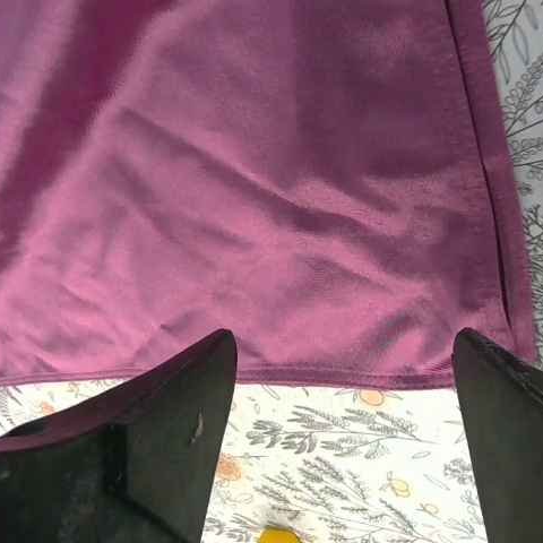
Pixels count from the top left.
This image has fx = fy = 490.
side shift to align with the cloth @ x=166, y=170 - left 7.0 cm
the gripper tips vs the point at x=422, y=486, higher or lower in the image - higher
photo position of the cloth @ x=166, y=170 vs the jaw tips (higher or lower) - higher
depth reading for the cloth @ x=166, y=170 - 19.3 cm
